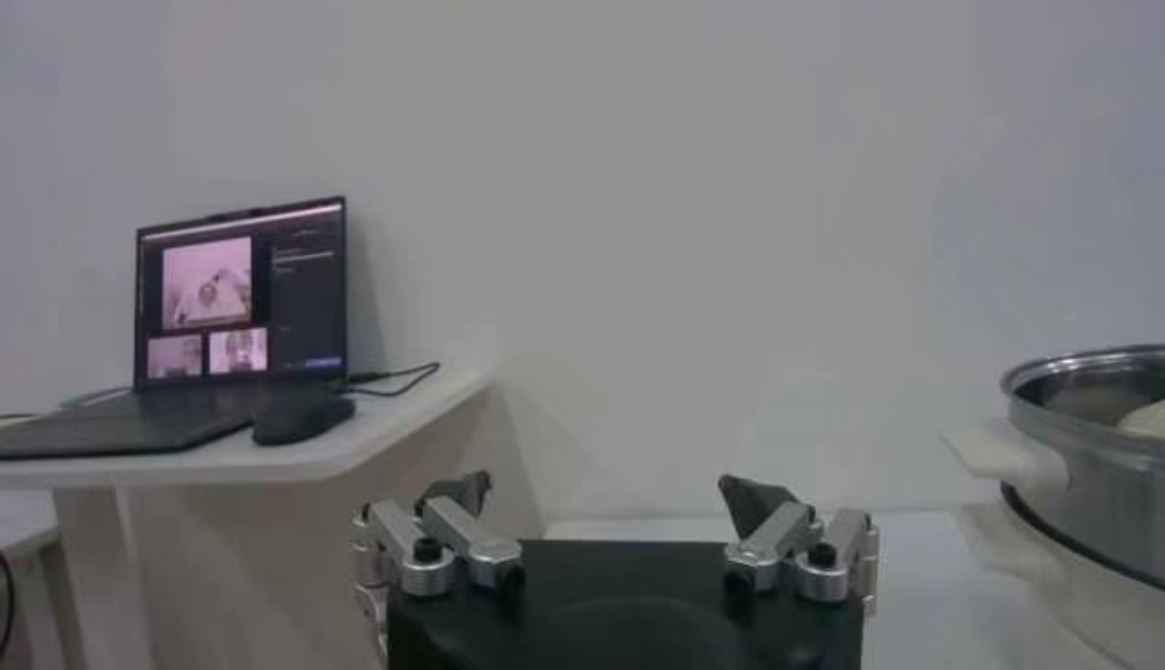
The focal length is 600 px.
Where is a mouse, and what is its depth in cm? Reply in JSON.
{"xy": [301, 412], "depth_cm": 54.9}
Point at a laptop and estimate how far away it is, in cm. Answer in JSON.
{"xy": [241, 301], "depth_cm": 83.0}
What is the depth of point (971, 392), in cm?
67.4
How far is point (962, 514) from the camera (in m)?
0.420
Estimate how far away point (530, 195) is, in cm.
77.3
